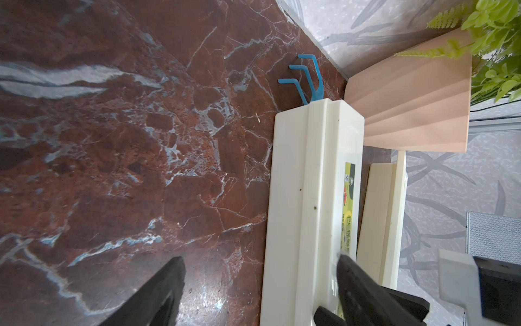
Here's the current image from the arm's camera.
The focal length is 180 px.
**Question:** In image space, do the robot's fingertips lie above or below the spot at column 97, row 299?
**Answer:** Above.

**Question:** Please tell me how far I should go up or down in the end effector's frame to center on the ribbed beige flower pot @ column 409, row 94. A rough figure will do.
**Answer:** Up by 5 centimeters.

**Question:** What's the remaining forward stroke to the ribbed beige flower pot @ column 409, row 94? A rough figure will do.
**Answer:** 25 centimeters.

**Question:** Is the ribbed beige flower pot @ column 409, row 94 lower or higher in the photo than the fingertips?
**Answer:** Higher.

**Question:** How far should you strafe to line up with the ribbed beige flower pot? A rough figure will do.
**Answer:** Right by 25 centimeters.

